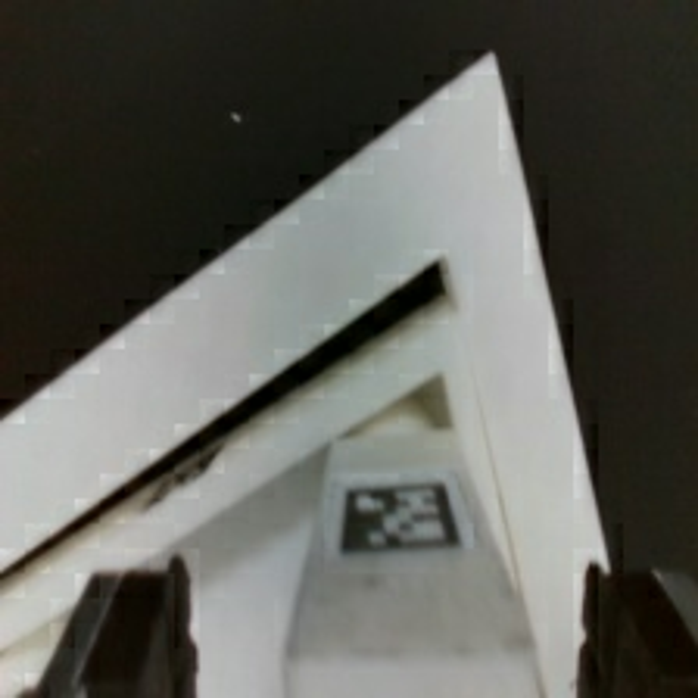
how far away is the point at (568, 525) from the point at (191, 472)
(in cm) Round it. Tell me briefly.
roughly 9 centimeters

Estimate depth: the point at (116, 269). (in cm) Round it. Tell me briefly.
15 centimeters from the camera.

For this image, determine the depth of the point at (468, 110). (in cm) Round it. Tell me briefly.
Close to 11 centimeters.

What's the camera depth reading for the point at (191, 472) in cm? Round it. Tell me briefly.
Maybe 12 centimeters.

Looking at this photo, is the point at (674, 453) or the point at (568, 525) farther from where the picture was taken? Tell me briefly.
The point at (674, 453) is further away.

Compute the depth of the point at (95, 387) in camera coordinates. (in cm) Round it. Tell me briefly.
I'd estimate 12 centimeters.

